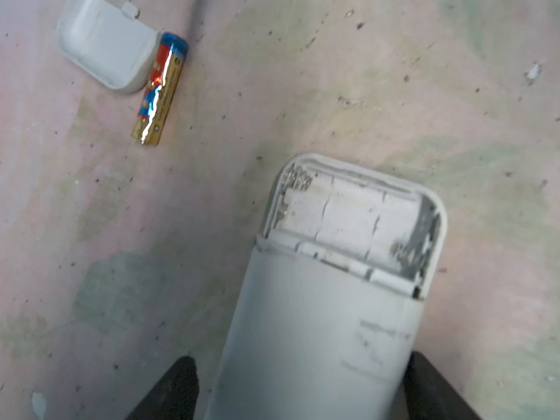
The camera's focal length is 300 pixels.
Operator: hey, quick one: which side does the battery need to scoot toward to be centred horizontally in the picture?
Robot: Right
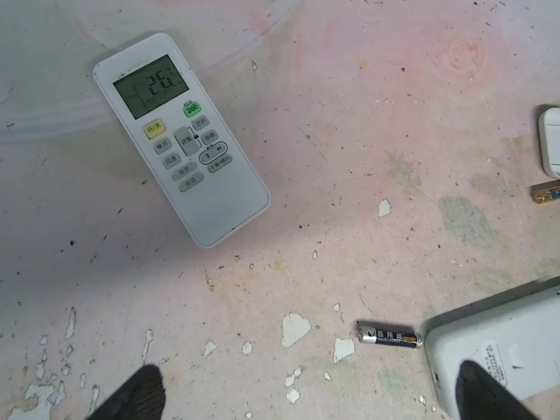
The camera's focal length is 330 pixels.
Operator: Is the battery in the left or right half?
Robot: Right
